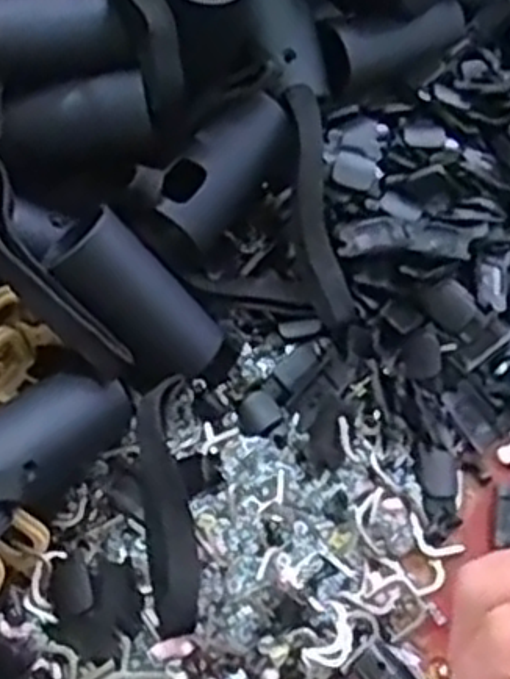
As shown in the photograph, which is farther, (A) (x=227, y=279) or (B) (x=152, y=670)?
(A) (x=227, y=279)

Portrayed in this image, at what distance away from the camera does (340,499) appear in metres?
0.33

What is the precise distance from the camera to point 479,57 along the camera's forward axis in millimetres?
398

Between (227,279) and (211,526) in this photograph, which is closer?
(211,526)

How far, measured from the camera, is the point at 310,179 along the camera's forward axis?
0.35 metres

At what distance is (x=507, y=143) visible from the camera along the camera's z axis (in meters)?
0.37

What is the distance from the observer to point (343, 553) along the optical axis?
32.7 cm

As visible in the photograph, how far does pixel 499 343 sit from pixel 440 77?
0.345ft

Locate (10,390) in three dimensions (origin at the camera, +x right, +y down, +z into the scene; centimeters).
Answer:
(-8.7, 1.8, 34.8)

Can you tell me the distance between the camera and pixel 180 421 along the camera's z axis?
348 millimetres

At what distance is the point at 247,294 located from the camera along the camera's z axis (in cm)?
35.5

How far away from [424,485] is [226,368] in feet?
0.27

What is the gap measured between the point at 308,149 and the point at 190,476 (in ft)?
0.40

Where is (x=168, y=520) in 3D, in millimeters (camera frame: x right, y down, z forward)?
(-27, 56, 303)

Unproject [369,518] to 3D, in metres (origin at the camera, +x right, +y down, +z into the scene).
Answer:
(0.039, 0.060, 0.330)

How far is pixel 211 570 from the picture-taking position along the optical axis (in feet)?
1.04

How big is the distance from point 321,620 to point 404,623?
0.095 feet

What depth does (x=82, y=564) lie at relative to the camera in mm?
321

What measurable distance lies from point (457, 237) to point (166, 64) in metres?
0.12

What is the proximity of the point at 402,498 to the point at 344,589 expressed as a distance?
3.7 cm

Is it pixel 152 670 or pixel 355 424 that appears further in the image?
pixel 355 424
